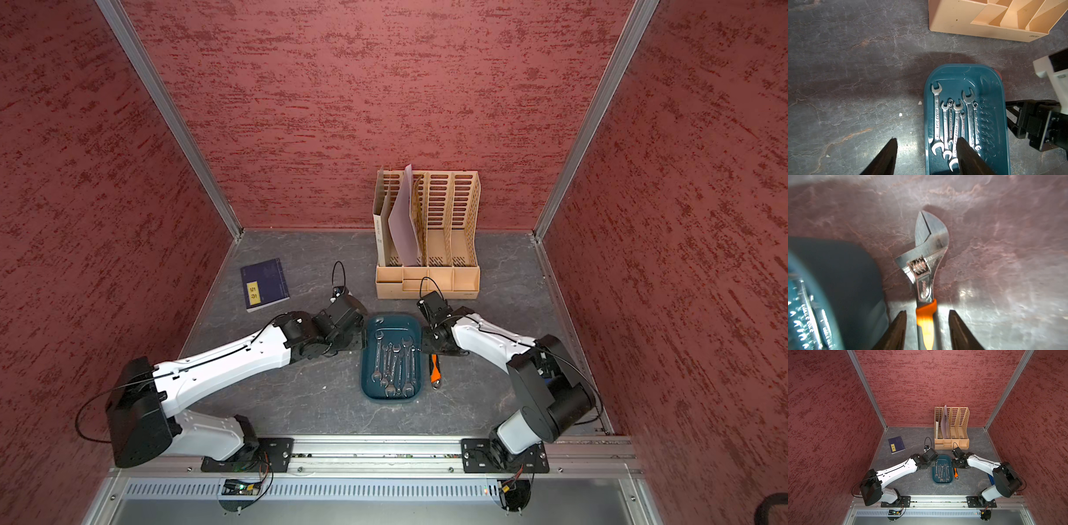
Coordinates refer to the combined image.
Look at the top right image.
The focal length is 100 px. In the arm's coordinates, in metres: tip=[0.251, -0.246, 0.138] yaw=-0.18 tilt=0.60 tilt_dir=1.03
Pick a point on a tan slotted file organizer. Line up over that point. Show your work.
Tan slotted file organizer: at (985, 18)
Where the gripper would land: (913, 115)
Error right in the image ≈ 0.173 m
Error up in the image ≈ 0.223 m
Image right, in the arm's axes = (cos(yaw), sin(yaw)) = (cos(-0.18), sin(-0.18)) = (0.984, -0.179)
Image up, in the arm's axes = (-sin(yaw), cos(yaw)) = (0.179, 0.984)
Move = error right × image right + error up × image up = 0.173 × (0.984, -0.179) + 0.223 × (0.179, 0.984) = (0.210, 0.188) m
Goal = tip + move = (0.251, -0.246) + (0.210, 0.188) = (0.461, -0.058) m
Length of the move = √(0.210² + 0.188²) = 0.282 m
Lined up already (within 0.02 m)? 0.282 ≥ 0.02, so no
